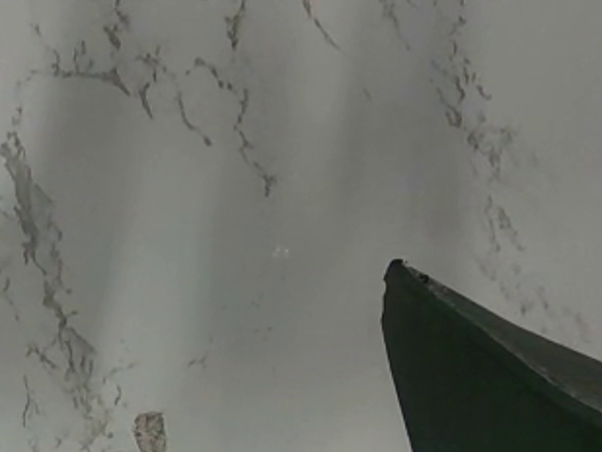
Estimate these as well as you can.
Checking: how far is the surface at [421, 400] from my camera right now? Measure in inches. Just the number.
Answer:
5.2
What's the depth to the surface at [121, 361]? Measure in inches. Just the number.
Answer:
6.5
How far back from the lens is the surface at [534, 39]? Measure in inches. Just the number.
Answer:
6.5
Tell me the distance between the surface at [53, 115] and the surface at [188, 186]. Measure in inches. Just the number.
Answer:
1.3
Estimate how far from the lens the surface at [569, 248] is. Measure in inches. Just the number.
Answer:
6.9
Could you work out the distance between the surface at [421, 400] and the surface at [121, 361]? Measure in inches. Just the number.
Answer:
2.6
